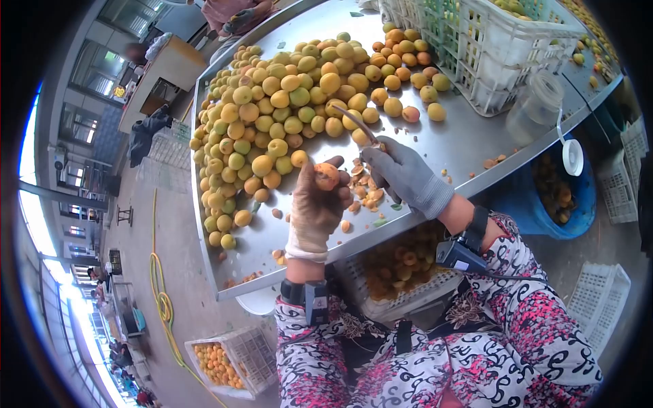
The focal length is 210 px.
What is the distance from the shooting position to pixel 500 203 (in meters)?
0.510

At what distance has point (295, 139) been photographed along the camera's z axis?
469 millimetres

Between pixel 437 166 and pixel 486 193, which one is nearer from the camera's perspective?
pixel 437 166

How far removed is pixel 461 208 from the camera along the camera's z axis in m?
0.223

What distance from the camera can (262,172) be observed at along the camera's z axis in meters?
0.459

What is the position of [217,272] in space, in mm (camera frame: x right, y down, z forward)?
(-350, 195, 509)

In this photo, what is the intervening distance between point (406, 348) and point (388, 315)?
15.2 centimetres

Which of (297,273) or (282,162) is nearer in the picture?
(297,273)

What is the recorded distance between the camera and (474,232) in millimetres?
213

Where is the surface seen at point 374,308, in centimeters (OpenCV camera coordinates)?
(10.8, 30.5, 55.3)

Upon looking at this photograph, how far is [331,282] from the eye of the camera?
0.490 metres

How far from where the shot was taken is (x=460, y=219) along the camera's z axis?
22.3 centimetres

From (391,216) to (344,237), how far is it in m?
0.103

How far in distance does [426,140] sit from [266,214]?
42.2cm

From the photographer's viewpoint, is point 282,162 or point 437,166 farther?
point 282,162

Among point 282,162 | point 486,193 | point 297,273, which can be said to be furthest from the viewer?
point 486,193

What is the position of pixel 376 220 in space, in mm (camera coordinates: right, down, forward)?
(77, 30, 406)

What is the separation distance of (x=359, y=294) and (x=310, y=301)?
0.322 metres

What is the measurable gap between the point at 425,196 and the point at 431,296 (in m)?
0.355

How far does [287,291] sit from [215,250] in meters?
0.357

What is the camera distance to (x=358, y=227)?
424 millimetres

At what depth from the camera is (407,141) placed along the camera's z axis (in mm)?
410

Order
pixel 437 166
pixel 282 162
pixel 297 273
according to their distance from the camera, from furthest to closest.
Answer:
pixel 282 162, pixel 437 166, pixel 297 273
